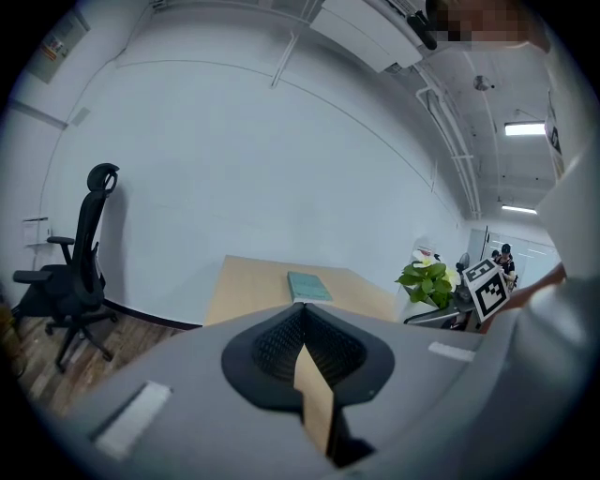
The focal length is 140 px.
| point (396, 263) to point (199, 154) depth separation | 0.90 m. |
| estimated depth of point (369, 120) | 1.06 m. |
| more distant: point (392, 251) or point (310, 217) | Point (392, 251). |
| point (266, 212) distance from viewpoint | 0.91 m. |
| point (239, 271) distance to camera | 0.65 m. |
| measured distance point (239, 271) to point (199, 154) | 0.75 m. |
